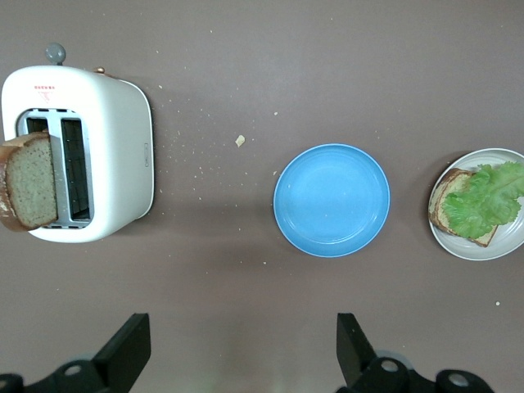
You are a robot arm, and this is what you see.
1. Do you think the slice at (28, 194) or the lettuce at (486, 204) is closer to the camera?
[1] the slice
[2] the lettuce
1
